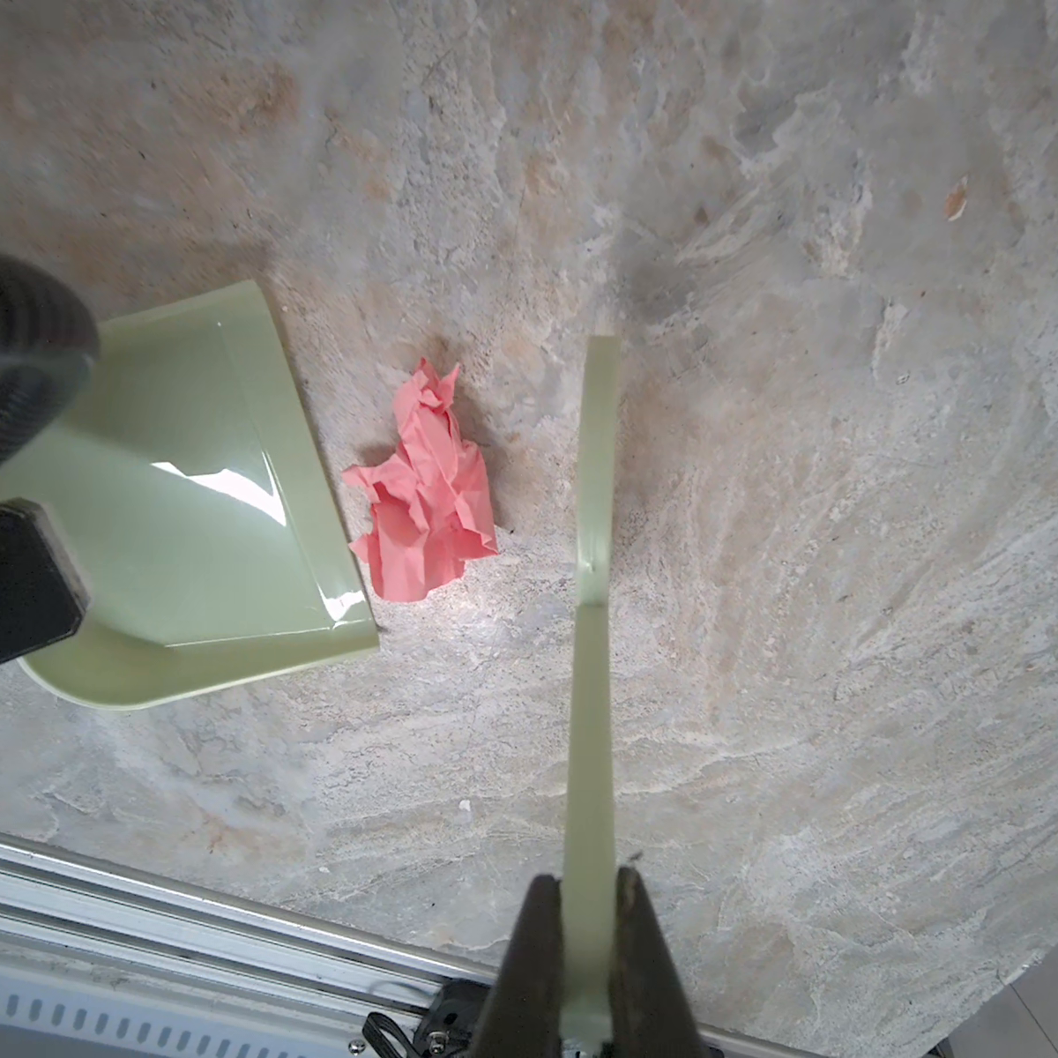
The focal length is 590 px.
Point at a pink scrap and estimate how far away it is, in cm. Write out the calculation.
Position in the image: (433, 516)
Opposite edges: (362, 488), (485, 471)
Size in the image = sqrt((485 - 362)^2 + (488 - 471)^2) = 124 px
Real size ≈ 4.7 cm
Depth = focal length * real size / size in the image = 590 * 4.7 / 124 = 22.4 cm
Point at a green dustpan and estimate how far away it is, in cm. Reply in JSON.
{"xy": [174, 475], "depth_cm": 21.9}
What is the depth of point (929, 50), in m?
0.18
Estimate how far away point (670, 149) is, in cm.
18.9
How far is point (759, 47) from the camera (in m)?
0.18
